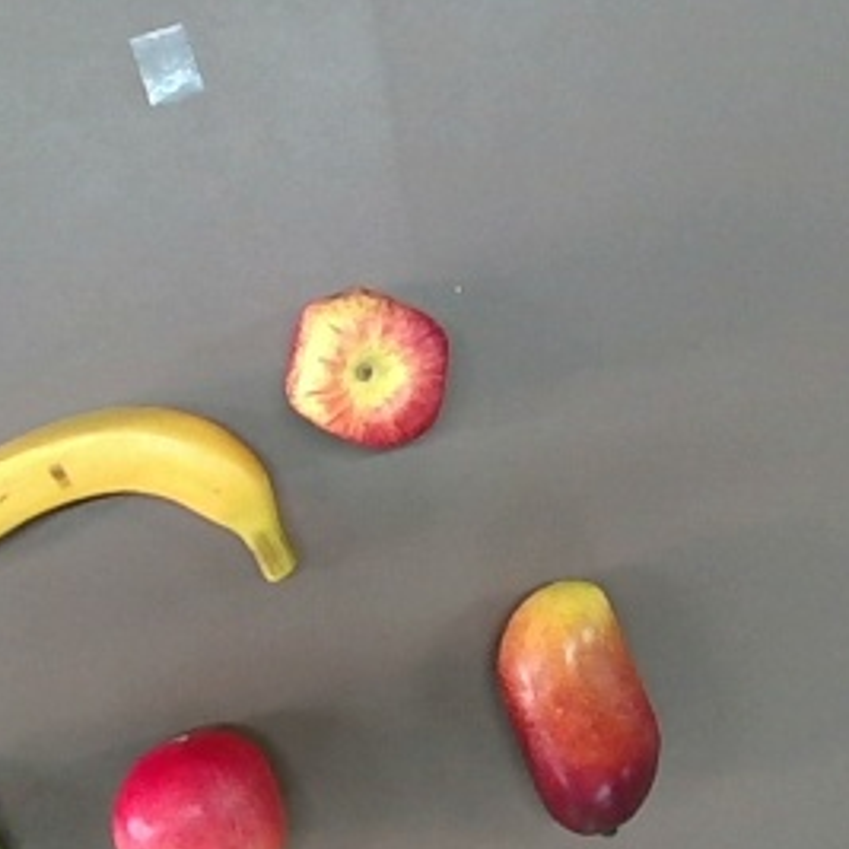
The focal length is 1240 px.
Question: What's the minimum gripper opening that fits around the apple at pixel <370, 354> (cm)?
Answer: 6.4 centimeters

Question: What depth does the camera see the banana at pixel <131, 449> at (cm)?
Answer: 52.9 centimeters

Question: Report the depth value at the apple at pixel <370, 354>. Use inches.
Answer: 19.7 inches

